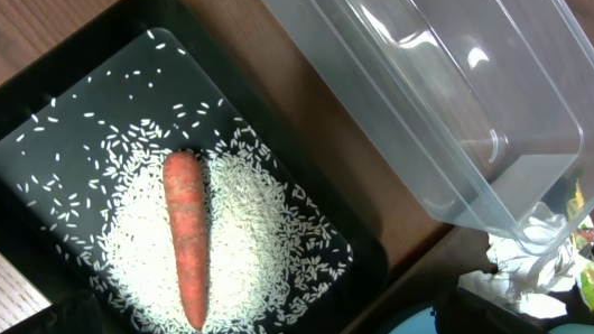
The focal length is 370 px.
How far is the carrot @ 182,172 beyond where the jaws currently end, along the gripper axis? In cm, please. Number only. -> 15.9
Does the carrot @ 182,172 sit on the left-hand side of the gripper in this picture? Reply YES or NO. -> YES
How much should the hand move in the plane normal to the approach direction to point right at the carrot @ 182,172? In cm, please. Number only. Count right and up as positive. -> [-5.8, -3.4]
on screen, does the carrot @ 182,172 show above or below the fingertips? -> above
